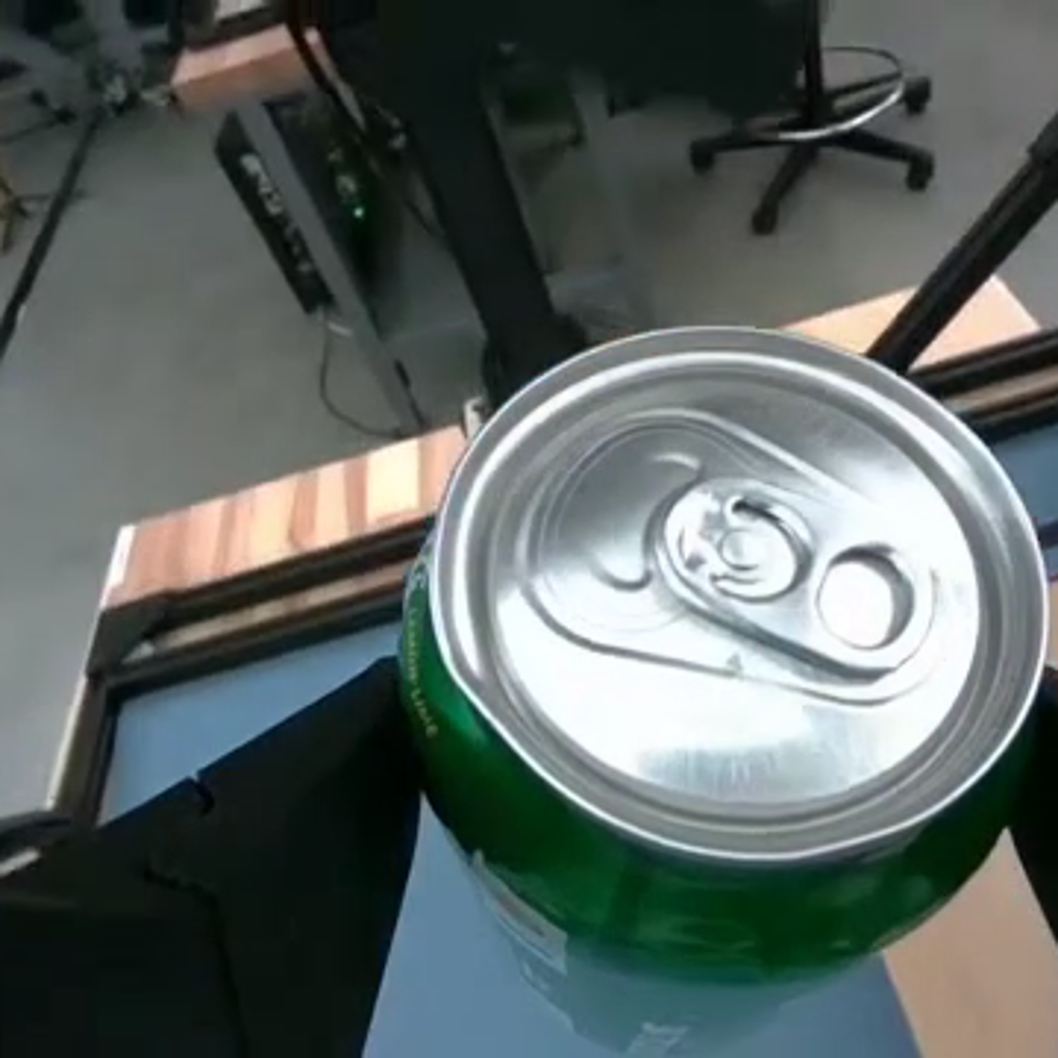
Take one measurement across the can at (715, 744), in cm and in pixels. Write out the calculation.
Physical size ≈ 7.4 cm
Opposite edges: (700, 979), (743, 331)
Size in the image = √((743 − 700)² + (979 − 331)²) = 649 px
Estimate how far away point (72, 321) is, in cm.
291.8
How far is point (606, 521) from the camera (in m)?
0.104
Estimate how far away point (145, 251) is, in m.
3.150
